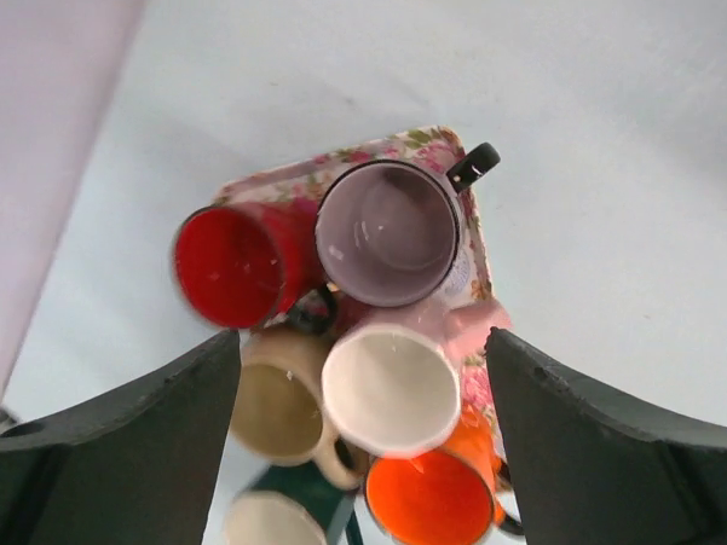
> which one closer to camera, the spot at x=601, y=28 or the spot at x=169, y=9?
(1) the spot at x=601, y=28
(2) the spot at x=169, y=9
1
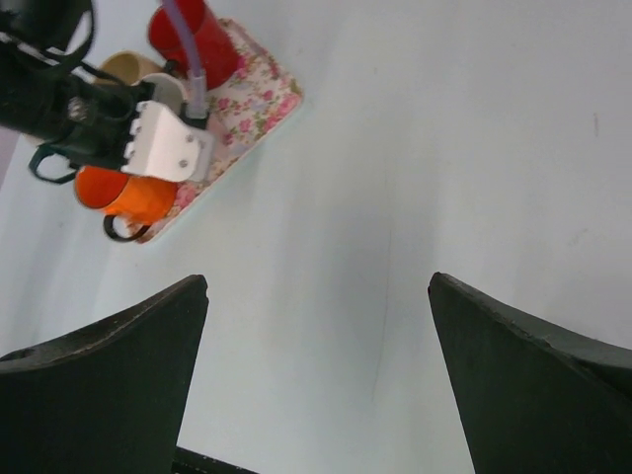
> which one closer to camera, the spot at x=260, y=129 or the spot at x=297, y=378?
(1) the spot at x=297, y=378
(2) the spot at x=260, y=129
1
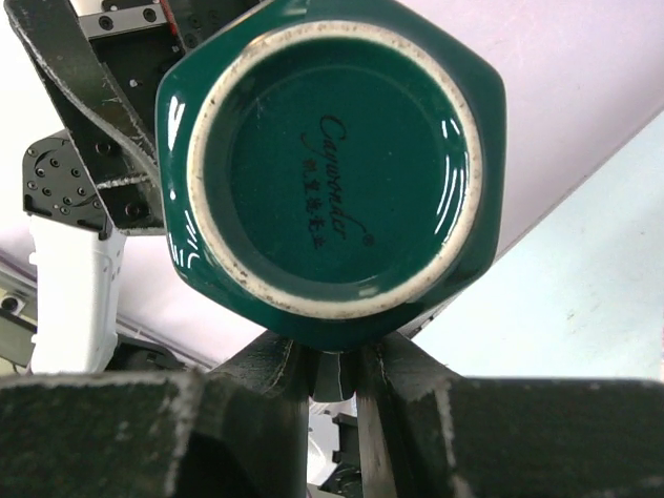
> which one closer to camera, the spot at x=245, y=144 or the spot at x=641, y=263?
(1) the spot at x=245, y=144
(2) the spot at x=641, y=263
1
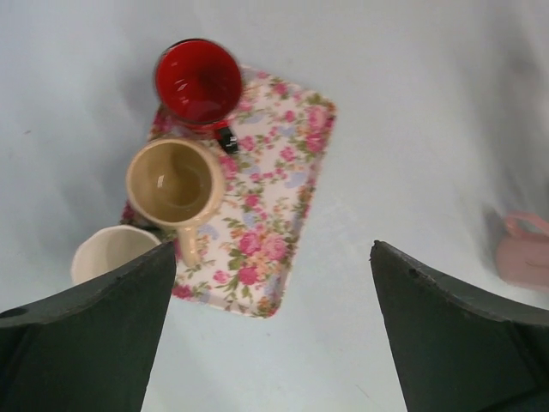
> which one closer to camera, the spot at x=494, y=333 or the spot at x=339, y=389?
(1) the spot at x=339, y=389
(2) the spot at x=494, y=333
2
